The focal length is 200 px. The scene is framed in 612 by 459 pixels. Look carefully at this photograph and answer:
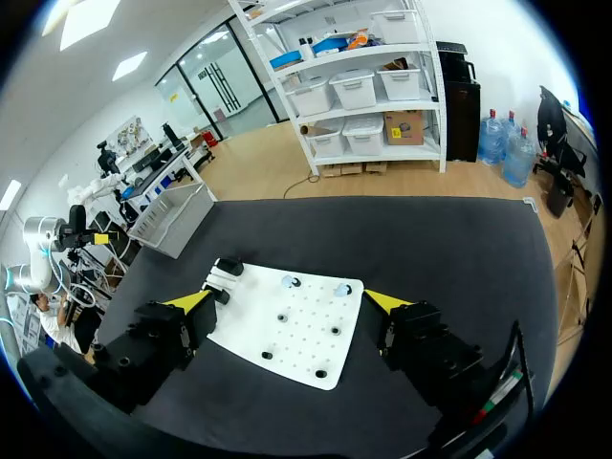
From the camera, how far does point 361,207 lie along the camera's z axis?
0.362 m

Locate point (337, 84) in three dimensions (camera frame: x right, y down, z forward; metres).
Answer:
(0.273, -0.878, 1.045)

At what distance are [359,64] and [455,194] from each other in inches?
49.68

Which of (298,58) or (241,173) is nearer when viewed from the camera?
(298,58)

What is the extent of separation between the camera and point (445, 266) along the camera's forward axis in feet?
0.727

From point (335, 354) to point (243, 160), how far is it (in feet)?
9.396

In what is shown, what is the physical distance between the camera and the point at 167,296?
39.9 centimetres

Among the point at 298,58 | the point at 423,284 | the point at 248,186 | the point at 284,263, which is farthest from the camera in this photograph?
the point at 248,186

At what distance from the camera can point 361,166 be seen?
1.623 m

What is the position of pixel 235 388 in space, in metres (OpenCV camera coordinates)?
(-0.085, 0.244, 0.213)

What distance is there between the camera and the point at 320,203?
0.416 metres

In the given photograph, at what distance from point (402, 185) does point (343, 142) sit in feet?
1.884

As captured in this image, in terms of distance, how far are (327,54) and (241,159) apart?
2.107 metres

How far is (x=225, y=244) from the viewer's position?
0.446 m

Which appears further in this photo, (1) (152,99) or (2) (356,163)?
(1) (152,99)

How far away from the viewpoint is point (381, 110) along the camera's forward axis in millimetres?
1109

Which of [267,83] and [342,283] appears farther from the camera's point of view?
[267,83]

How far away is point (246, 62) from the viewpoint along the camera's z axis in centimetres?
258.7

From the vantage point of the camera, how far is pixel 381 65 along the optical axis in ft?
3.758

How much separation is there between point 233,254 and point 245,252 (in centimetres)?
3.0

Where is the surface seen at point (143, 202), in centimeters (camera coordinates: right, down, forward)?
(-234.5, -32.5, 252.3)

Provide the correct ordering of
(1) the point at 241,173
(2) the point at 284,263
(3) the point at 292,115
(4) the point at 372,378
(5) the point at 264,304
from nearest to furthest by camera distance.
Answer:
(4) the point at 372,378 < (5) the point at 264,304 < (2) the point at 284,263 < (3) the point at 292,115 < (1) the point at 241,173

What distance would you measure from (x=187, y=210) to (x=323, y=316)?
0.449 m
